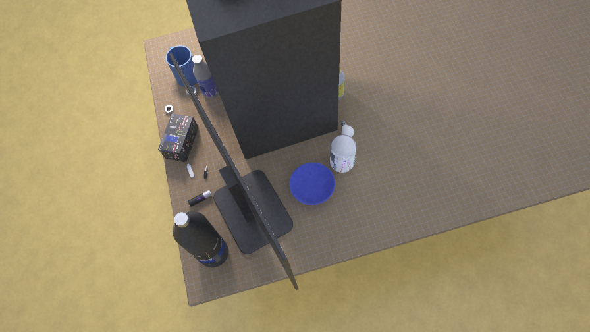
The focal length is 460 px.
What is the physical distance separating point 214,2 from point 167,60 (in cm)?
56.3

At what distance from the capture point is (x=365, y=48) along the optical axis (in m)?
1.552

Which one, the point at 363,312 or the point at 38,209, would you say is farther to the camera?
the point at 38,209

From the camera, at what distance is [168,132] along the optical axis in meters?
1.393

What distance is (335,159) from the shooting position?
1301mm

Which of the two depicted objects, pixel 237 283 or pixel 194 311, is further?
pixel 194 311

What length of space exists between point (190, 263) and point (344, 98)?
0.695 meters

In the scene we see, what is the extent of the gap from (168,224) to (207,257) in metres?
0.969

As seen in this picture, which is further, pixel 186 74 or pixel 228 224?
pixel 186 74

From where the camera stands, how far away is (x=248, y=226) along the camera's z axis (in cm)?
131.2

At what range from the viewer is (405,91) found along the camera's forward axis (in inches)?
57.97

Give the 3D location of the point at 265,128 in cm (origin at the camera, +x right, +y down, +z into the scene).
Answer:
(-8.2, -10.6, 128.1)

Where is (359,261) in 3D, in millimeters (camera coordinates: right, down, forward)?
(273, 408, 1947)

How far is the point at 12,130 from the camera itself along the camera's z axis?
7.692 ft

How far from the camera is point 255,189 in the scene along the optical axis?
53.46 inches

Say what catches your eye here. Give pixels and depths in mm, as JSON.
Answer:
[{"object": "bottle", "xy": [200, 238], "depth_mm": 1066}, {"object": "box", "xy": [178, 138], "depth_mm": 1382}, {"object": "can", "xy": [342, 153], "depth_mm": 1276}, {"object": "bulb", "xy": [346, 129], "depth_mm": 1387}]

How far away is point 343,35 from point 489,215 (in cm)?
76.0

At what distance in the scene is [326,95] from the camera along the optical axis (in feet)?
4.045
